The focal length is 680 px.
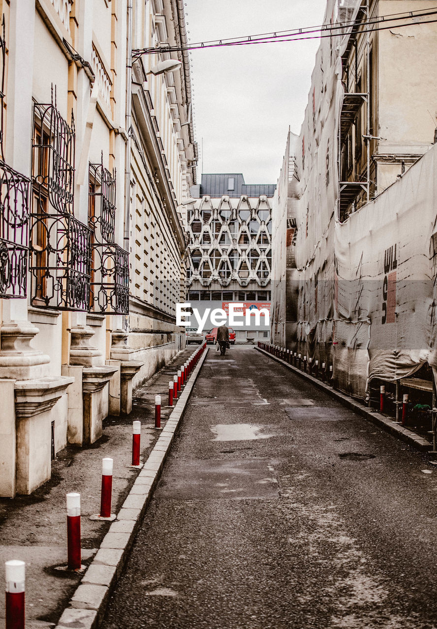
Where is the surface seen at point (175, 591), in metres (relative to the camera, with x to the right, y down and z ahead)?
(-0.28, 1.84, 4.49)

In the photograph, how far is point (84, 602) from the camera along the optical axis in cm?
394

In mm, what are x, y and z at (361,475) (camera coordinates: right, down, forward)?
(1679, 1898, 7957)

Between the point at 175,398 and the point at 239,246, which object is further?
the point at 239,246

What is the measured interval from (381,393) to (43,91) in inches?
314

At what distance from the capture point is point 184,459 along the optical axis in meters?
9.08

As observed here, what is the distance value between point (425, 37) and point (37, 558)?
17849mm

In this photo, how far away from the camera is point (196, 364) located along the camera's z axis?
2709 centimetres

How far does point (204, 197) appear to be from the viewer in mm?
76500

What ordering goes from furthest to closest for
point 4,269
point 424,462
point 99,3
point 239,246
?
point 239,246
point 99,3
point 424,462
point 4,269

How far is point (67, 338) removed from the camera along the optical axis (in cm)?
935

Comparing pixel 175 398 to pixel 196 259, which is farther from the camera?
pixel 196 259

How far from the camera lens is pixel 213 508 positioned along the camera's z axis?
659cm

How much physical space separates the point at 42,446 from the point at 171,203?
911 inches

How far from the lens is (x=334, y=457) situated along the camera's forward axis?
9117 millimetres

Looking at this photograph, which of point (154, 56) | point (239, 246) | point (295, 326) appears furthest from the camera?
point (239, 246)

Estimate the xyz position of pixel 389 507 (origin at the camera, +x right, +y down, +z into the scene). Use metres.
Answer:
(1.65, 1.87, 6.54)

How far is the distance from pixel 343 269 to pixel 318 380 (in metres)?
5.28

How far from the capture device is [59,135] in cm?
773

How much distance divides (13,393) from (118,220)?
789 cm

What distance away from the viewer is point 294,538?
5.67m

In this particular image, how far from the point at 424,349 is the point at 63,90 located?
610 cm

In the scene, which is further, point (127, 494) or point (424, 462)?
point (424, 462)
